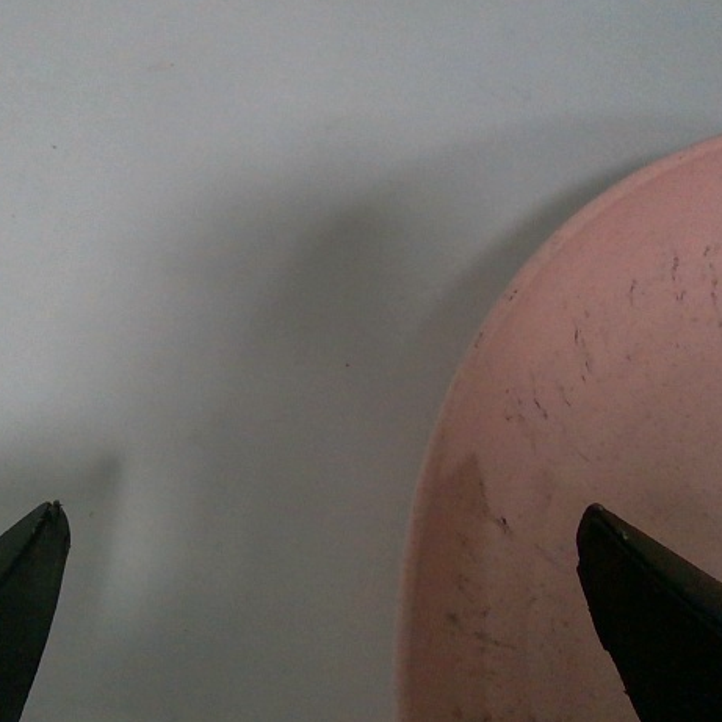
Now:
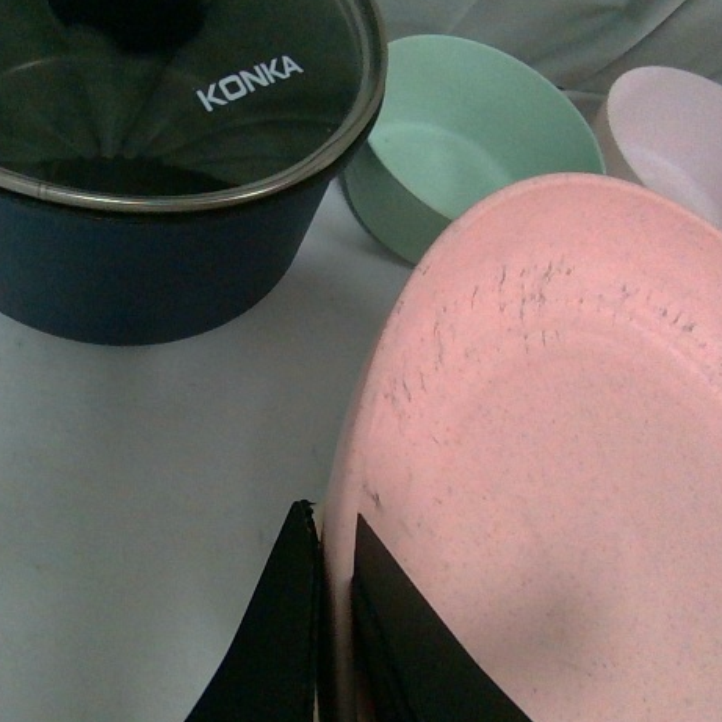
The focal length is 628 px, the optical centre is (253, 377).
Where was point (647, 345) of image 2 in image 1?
out of view
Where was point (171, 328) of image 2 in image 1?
out of view
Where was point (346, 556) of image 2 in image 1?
on the gripper
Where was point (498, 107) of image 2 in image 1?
out of view
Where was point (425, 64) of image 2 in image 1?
out of view
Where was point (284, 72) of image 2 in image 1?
out of view
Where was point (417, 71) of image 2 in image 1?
out of view
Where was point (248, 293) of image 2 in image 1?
out of view
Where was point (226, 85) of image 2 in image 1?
out of view
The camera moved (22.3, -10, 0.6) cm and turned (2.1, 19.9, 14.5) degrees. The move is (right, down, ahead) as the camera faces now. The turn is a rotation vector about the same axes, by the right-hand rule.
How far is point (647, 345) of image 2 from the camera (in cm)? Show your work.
Match in image 1: out of view, so can't triangulate
Depth by eye: about 17.5 cm
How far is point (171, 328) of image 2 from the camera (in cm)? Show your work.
Match in image 1: out of view, so can't triangulate
Depth by eye: about 22.7 cm
